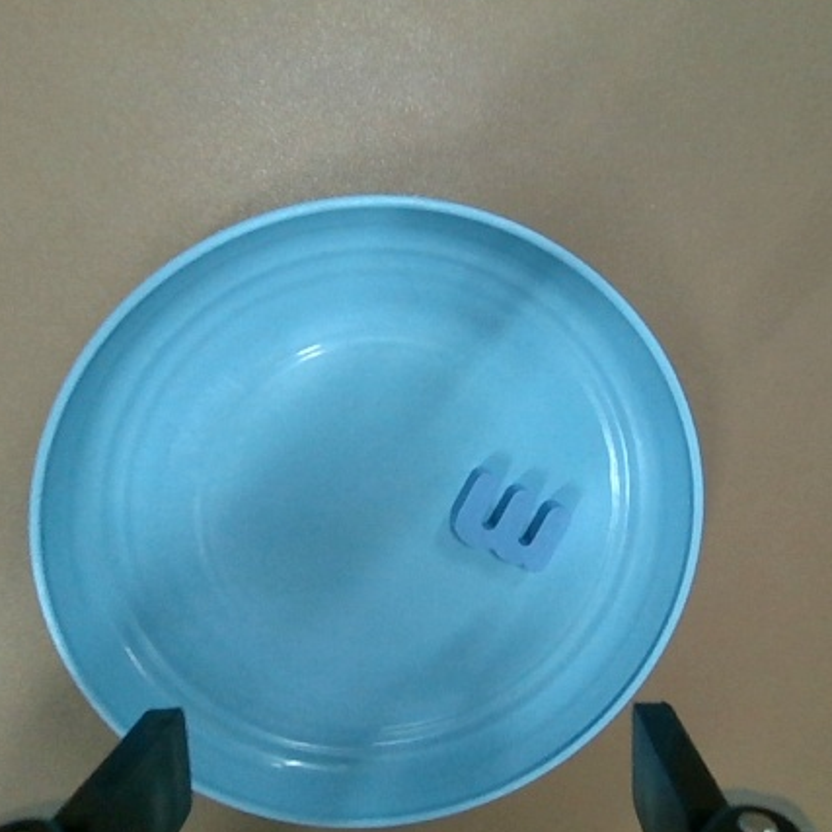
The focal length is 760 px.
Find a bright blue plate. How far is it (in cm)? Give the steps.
Location: (127, 556)
Endpoints: (30, 512), (702, 512)
Span in the image = 702 - 30 = 672 px
Physical span ≈ 19.5 cm
Distance = focal length * physical span / span in the image = 760 * 19.5 / 672 = 22.1 cm
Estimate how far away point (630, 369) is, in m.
0.232
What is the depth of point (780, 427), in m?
0.263
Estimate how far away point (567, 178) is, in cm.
23.1
